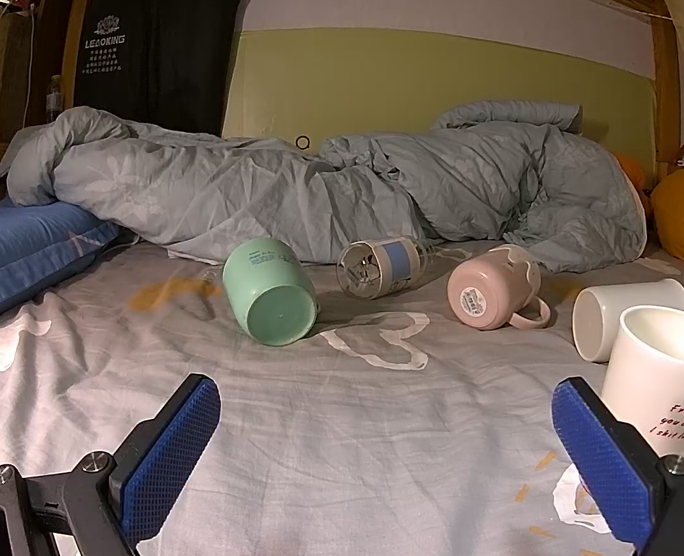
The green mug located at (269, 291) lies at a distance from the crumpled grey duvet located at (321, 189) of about 34 centimetres.
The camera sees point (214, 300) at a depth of 47 centimetres.
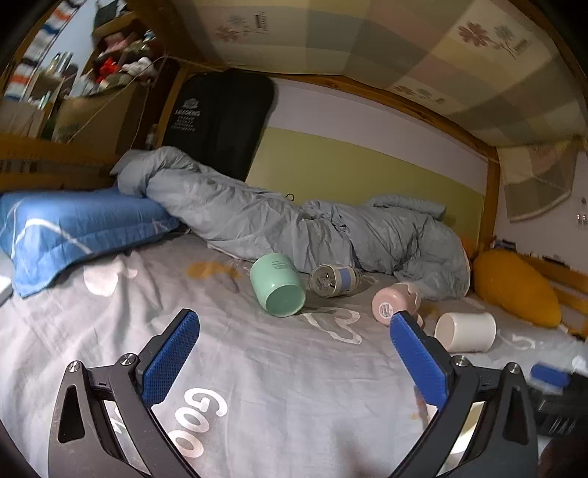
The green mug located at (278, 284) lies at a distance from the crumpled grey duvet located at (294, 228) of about 32 centimetres.
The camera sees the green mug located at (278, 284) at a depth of 35 centimetres.
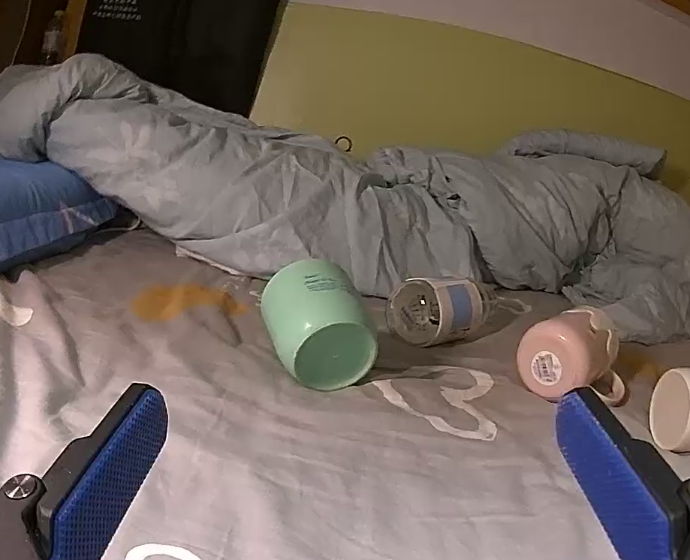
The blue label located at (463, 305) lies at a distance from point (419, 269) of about 16 centimetres.
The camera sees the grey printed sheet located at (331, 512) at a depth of 22 centimetres.
